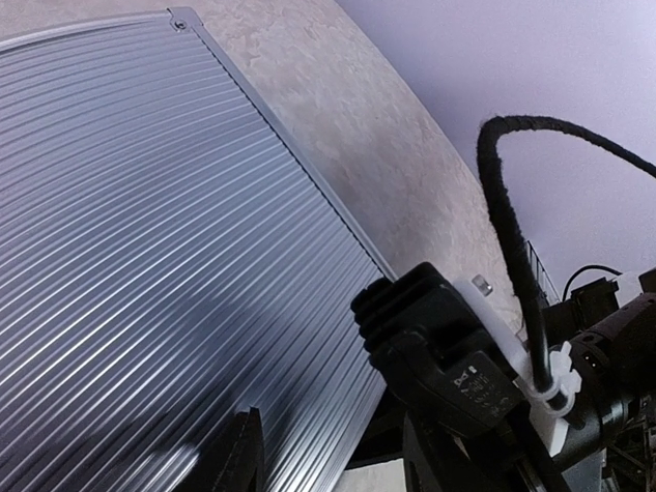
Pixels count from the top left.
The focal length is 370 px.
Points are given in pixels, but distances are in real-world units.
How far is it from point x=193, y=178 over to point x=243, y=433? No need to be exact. 87 millimeters.
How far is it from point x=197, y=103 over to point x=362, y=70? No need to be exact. 350 millimeters.
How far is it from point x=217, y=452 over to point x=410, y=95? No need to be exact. 542 millimeters.
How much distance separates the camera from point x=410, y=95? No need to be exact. 514 millimeters.
